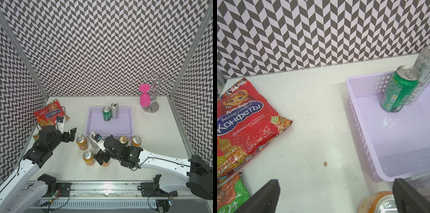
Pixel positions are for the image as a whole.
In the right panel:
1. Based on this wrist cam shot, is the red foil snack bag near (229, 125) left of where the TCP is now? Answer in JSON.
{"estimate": true}
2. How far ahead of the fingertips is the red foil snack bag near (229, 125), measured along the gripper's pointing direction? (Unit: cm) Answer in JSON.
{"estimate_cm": 20.2}
